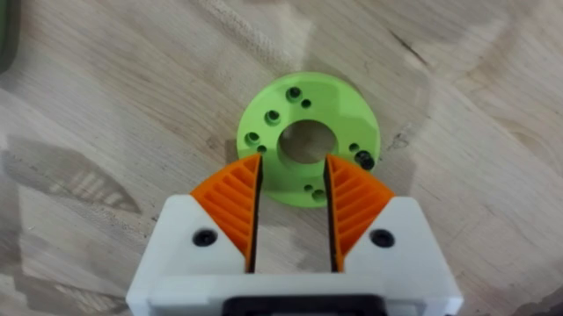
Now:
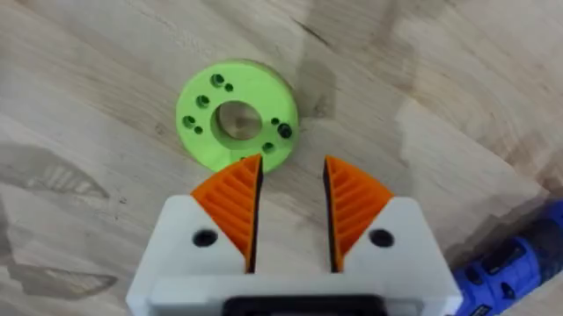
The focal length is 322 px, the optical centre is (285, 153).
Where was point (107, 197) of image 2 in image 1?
[139, 212]
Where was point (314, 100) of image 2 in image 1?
[398, 127]
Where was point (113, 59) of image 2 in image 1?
[173, 58]
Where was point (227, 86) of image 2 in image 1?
[304, 102]
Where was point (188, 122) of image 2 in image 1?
[249, 139]
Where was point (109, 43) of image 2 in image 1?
[171, 39]
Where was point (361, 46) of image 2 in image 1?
[465, 70]
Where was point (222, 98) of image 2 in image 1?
[295, 116]
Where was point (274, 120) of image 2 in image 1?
[352, 146]
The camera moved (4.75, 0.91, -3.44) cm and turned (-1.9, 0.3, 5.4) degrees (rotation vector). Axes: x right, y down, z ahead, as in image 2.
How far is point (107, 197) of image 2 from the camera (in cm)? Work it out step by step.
In image 1: (139, 212)
Lens distortion: small
Without the rotation = (139, 212) rotated by (1.9, -0.3, -5.4) degrees = (144, 215)
Parallax in x = 144 − 107 = 37 px
Pixels from centre = 144 − 285 = -141 px
Depth = (focal length × move right − pixels from centre × move ahead) ÷ parallax = (322 × 4.75 − (-141) × (-3.44)) ÷ 37 = (1529.5 − 485.04) ÷ 37 = 1044.46 ÷ 37 = 28.2 cm
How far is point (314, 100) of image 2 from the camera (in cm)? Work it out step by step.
In image 1: (398, 127)
Lens distortion: small
Without the rotation = (398, 127) rotated by (1.9, -0.3, -5.4) degrees = (393, 106)
Parallax in x = 393 − 314 = 79 px
Pixels from centre = 393 − 285 = 108 px
Depth = (focal length × move right − pixels from centre × move ahead) ÷ parallax = (322 × 4.75 − 108 × (-3.44)) ÷ 79 = (1529.5 − (-371.52)) ÷ 79 = 1901.02 ÷ 79 = 24.1 cm
